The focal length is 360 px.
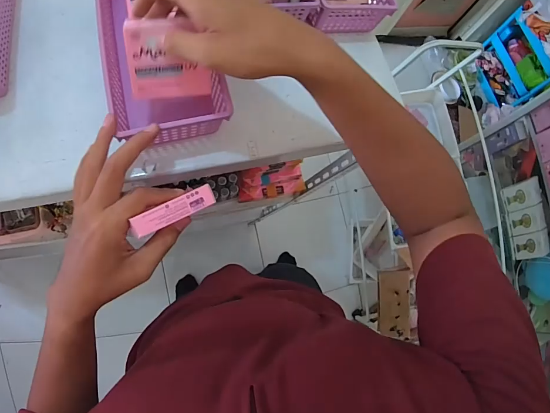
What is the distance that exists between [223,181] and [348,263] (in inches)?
35.65

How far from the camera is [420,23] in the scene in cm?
167.2

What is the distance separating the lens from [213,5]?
23.4 centimetres

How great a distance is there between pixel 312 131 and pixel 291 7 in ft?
0.493

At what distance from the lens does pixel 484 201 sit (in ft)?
4.391

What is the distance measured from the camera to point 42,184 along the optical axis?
34.4 centimetres

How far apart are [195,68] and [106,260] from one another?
7.55 inches

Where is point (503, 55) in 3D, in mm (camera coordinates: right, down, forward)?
(1390, -781, 1661)

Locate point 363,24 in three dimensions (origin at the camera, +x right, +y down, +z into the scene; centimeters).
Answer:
(13.6, -24.3, 44.9)

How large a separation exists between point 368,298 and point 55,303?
1330mm

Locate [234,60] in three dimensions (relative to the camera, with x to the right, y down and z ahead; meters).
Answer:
(-0.026, -0.105, 0.246)

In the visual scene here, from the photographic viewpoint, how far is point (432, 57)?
6.183 feet

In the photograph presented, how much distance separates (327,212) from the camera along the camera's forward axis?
5.061ft

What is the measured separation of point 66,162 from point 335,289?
1327mm

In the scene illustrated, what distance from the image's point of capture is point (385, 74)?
1.602 ft

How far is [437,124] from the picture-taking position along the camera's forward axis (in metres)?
1.252

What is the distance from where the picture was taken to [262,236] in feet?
5.078
